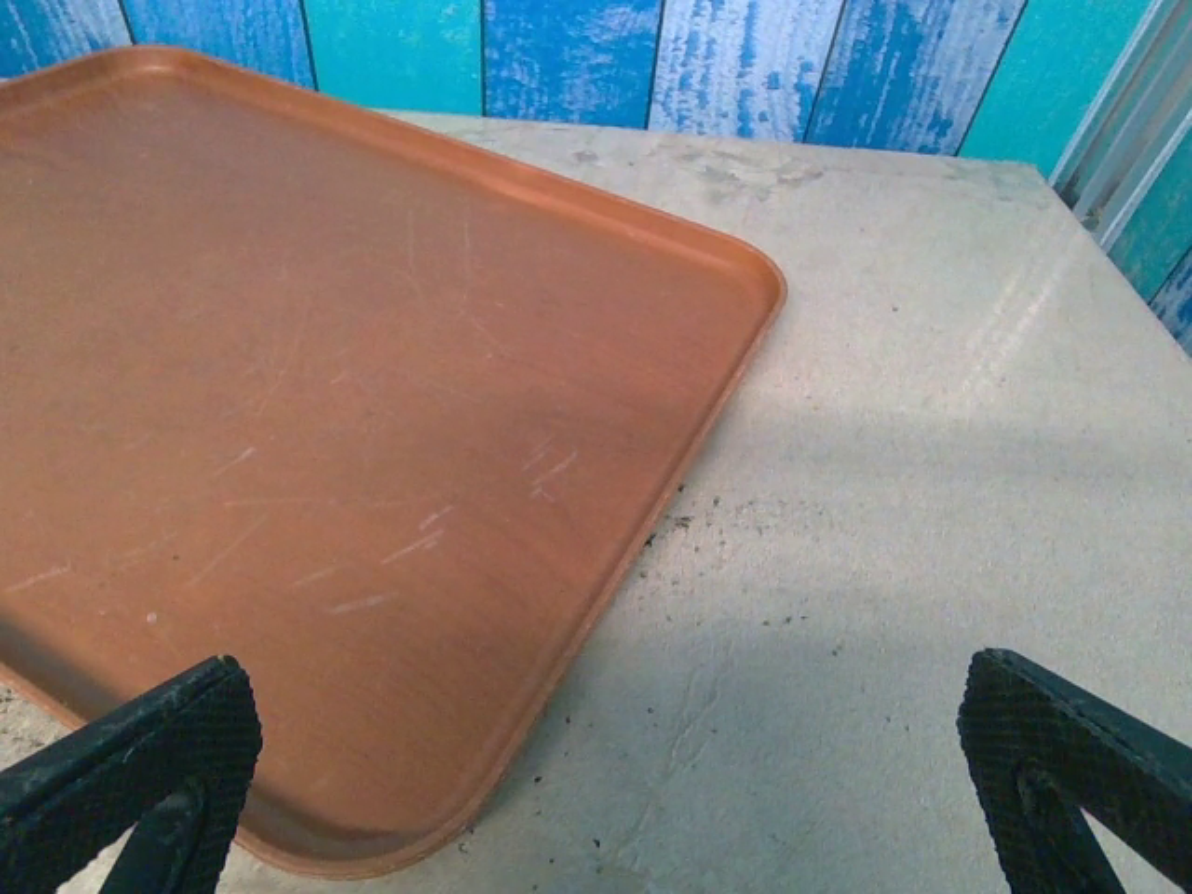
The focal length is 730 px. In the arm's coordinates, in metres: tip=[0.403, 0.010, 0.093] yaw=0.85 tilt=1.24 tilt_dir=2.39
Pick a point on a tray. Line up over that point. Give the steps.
Tray: pixel (362, 390)
Going straight down, the gripper lands at: (569, 861)
Error right in the picture ≈ -0.075 m
Error up in the picture ≈ 0.137 m
Picture right, in the arm's axes = (cos(yaw), sin(yaw)) = (cos(0.85), sin(0.85)) = (0.660, 0.751)
Picture up, in the arm's axes = (-sin(yaw), cos(yaw)) = (-0.751, 0.660)
Move = error right * picture right + error up * picture up = -0.075 * (0.660, 0.751) + 0.137 * (-0.751, 0.660) = (-0.152, 0.034) m
New position = tip + move = (0.403, 0.010) + (-0.152, 0.034) = (0.251, 0.044) m
Distance to move = sqrt((-0.152)^2 + 0.034^2) = 0.156 m
Lined up already (within 0.02 m)? 0.156 >= 0.02, so no
